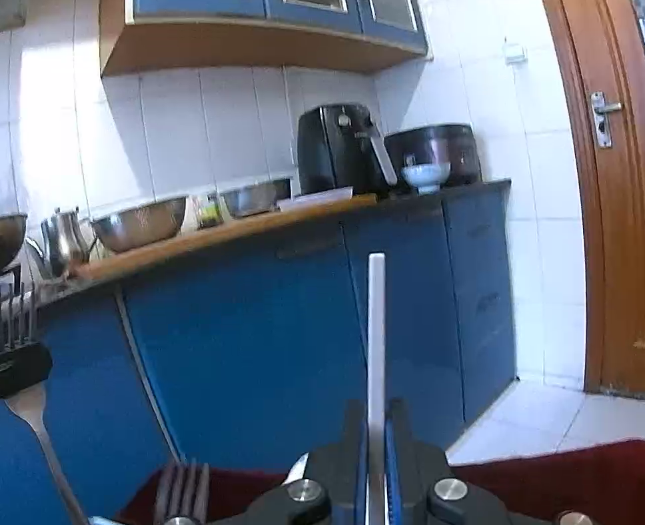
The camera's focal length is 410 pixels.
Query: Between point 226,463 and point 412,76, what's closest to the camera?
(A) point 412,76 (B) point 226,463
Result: (B)
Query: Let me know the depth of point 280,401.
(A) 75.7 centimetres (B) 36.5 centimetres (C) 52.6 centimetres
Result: (A)
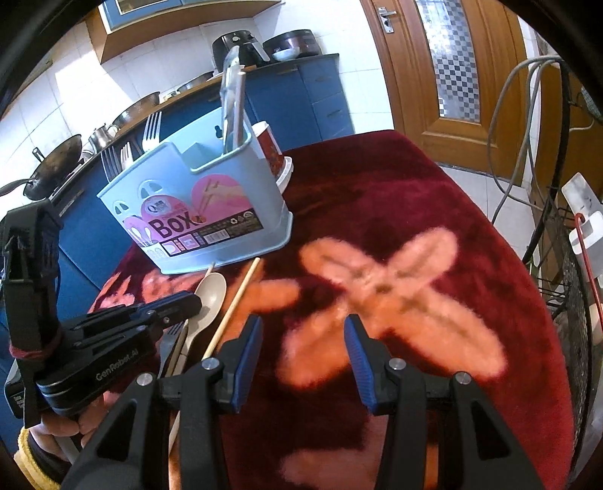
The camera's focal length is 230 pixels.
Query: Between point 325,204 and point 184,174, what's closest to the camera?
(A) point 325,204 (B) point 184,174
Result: (B)
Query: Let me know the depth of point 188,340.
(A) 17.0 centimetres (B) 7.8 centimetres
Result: (A)
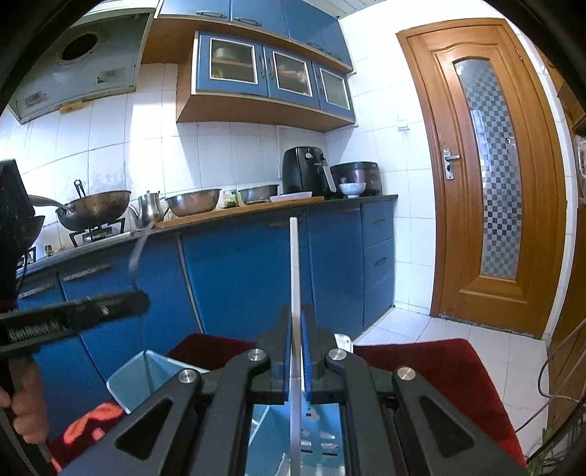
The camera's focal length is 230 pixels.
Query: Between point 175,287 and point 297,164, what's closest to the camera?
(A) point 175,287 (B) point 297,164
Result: (A)
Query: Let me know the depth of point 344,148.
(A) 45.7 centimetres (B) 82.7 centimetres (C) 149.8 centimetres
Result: (C)
